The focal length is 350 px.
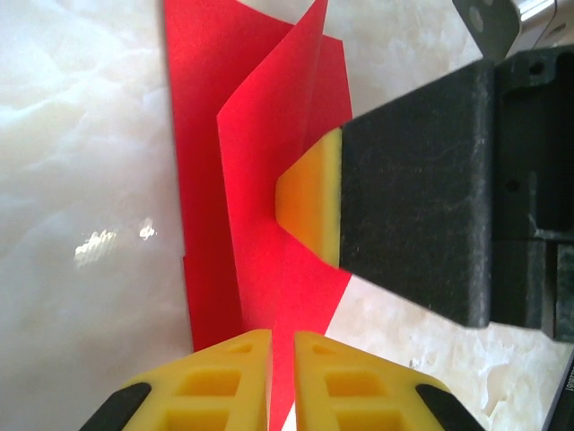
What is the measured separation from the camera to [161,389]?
6.2cm

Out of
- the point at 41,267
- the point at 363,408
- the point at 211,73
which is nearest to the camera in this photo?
the point at 363,408

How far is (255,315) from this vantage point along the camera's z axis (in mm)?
130

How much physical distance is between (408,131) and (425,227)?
2.1cm

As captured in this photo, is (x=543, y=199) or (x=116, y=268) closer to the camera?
(x=543, y=199)

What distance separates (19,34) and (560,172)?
0.135 m

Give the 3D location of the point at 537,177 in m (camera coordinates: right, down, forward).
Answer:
(0.051, -0.008, 0.069)

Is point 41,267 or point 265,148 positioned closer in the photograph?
point 41,267

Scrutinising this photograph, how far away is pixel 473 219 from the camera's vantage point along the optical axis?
0.068 metres

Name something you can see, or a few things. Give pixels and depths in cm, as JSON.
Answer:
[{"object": "paper", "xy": [261, 180], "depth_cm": 13.4}]

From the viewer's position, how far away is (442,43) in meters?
0.240

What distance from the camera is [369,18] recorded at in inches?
7.56

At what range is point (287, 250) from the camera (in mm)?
141

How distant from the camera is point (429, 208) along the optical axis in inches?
2.87

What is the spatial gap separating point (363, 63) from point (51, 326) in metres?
0.178

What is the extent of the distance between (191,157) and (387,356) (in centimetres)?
13.2

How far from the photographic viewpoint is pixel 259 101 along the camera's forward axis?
0.133 meters

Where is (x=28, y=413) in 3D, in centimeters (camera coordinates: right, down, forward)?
(-6.4, 5.0, 8.9)
